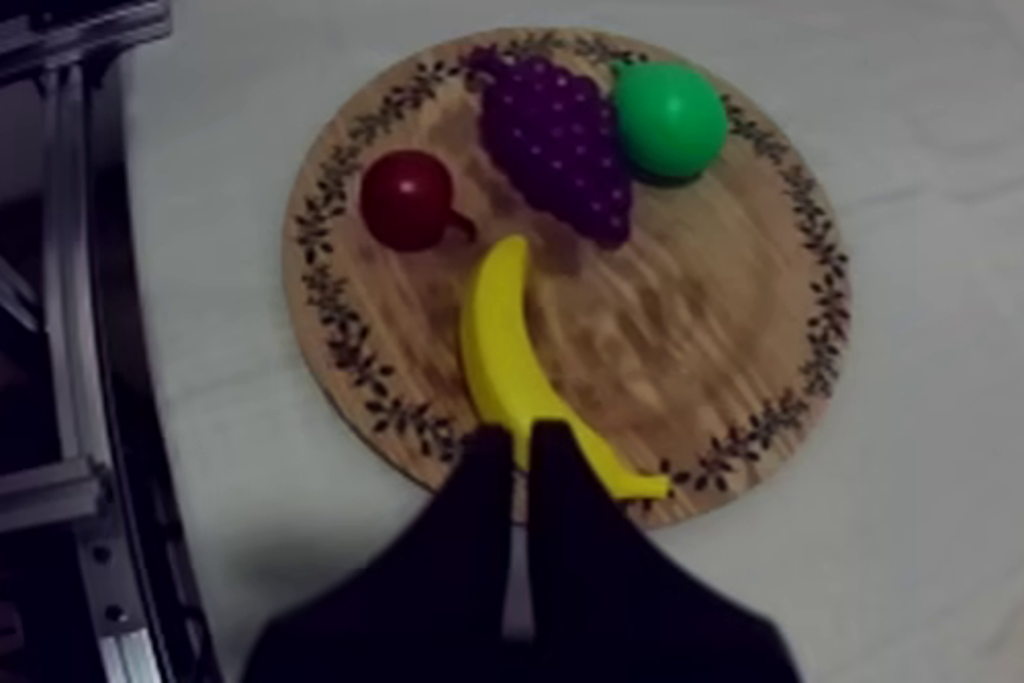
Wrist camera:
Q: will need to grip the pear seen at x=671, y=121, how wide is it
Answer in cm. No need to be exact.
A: 6
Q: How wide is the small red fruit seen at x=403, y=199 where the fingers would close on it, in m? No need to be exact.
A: 0.05
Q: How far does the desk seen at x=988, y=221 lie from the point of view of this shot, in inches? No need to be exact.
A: 19
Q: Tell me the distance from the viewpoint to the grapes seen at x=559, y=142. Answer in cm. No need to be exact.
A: 39
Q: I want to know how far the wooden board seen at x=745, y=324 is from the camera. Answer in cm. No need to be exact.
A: 41
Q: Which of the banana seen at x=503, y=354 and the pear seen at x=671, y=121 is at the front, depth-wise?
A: banana
